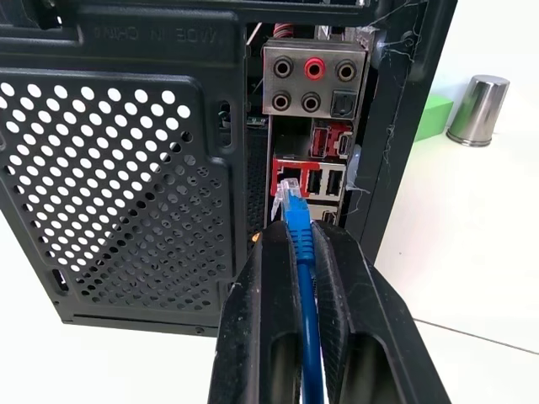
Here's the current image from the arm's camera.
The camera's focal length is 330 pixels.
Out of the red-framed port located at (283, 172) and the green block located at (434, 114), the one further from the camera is the green block.
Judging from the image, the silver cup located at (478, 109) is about 0.093 m long.
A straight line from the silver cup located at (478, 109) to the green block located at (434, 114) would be 0.054 m long.
